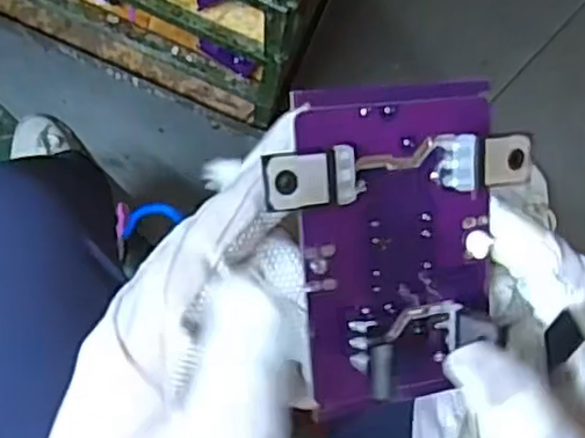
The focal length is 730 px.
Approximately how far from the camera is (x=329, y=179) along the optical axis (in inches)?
8.10

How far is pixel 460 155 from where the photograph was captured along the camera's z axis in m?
0.222

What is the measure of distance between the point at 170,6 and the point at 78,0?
0.176 m

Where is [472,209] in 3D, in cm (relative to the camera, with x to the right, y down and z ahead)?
(5.7, -0.2, 23.1)

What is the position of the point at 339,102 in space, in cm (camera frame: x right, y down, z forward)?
(1.4, -3.2, 21.3)

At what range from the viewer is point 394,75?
1.119 meters

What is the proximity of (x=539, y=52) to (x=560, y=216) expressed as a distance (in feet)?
0.833

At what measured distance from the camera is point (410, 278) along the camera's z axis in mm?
227

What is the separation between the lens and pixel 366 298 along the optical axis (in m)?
0.222

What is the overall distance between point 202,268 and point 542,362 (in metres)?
0.113

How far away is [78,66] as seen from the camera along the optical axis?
3.453 ft

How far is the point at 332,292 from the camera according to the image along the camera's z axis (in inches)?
8.61

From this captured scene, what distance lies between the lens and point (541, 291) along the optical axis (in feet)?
0.757

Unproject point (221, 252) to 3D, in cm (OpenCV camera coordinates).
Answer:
(-1.9, 1.0, 19.8)

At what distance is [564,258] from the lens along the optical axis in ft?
0.747
